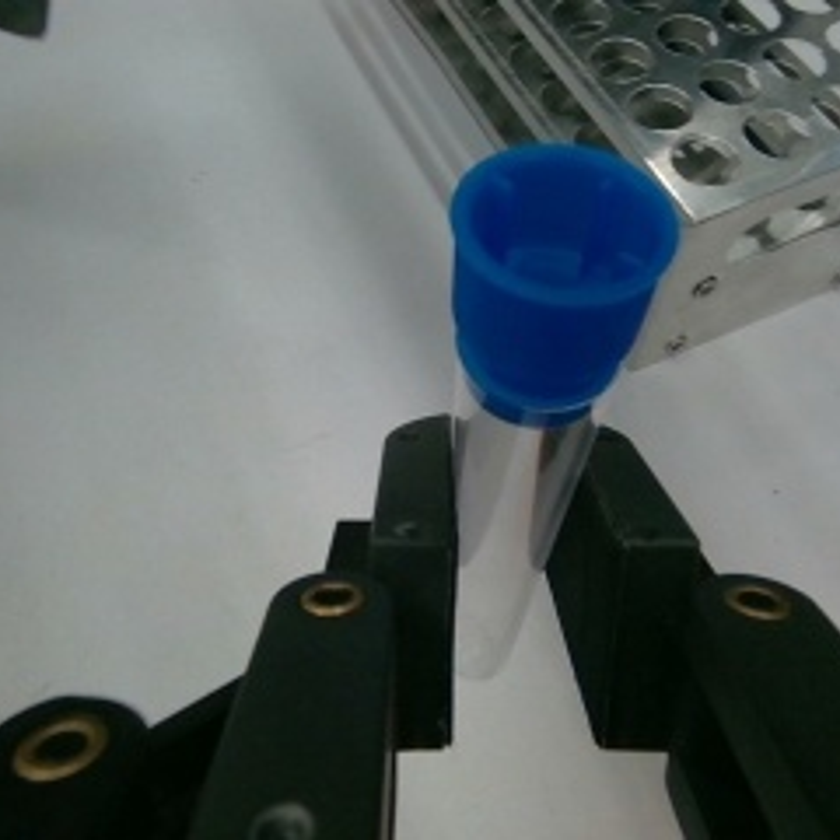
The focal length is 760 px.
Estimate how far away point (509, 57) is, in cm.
26.6
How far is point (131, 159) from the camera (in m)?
0.315
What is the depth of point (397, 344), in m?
0.270
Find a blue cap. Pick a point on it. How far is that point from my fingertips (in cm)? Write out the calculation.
Where the fingertips would meet: at (483, 464), depth ≈ 11.2 cm
Blue cap: at (565, 222), depth ≈ 6.0 cm
Ahead = object depth - fingertip depth = 6.0 - 11.2 = -5.2 cm
Right of the fingertips ≈ 0.2 cm
Down from the fingertips ≈ -2.2 cm
Distance = √(ahead² + right² + down²) = √((-5.2)² + 0.2² + (-2.2)²) = 5.6 cm
